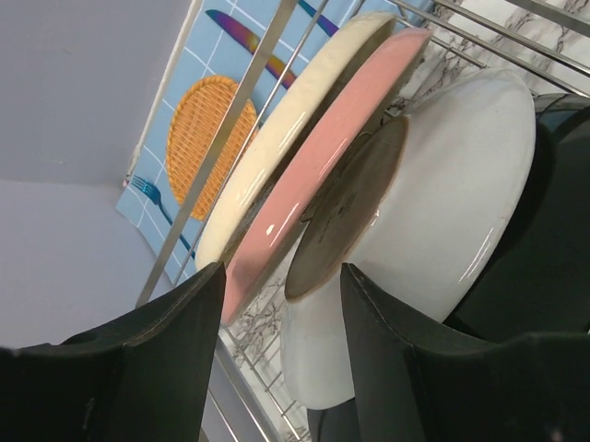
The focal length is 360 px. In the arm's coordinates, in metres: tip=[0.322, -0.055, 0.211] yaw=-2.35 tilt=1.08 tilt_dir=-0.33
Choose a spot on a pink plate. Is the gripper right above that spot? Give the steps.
Pink plate: pixel (388, 68)
Going straight down, the gripper lands at: (437, 253)
Error right in the image ≈ 0.039 m (measured parallel to the ground, though from here the point appears left of the landing spot)
Error up in the image ≈ 0.080 m
Image right, in the arm's axes = (cos(yaw), sin(yaw)) = (cos(-2.35), sin(-2.35)) = (-0.703, -0.711)
Image up, in the arm's axes = (-sin(yaw), cos(yaw)) = (0.711, -0.703)
Move = error right × image right + error up × image up = 0.039 × (-0.703, -0.711) + 0.080 × (0.711, -0.703) = (0.029, -0.084) m
Target = tip + move = (0.322, -0.055) + (0.029, -0.084) = (0.351, -0.139) m
Distance to move = √(0.029² + (-0.084)²) = 0.089 m
Lined up (within 0.02 m)? 0.089 ≥ 0.02, so no
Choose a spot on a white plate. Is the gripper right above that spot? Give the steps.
White plate: pixel (447, 188)
Going straight down, the gripper lands at: (437, 253)
Error right in the image ≈ 0.055 m
Error up in the image ≈ 0.032 m
Image right, in the arm's axes = (cos(yaw), sin(yaw)) = (cos(-2.35), sin(-2.35)) = (-0.703, -0.711)
Image up, in the arm's axes = (-sin(yaw), cos(yaw)) = (0.711, -0.703)
Move = error right × image right + error up × image up = 0.055 × (-0.703, -0.711) + 0.032 × (0.711, -0.703) = (-0.016, -0.062) m
Target = tip + move = (0.322, -0.055) + (-0.016, -0.062) = (0.306, -0.117) m
Distance to move = √((-0.016)² + (-0.062)²) = 0.064 m
Lined up (within 0.02 m)? 0.064 ≥ 0.02, so no
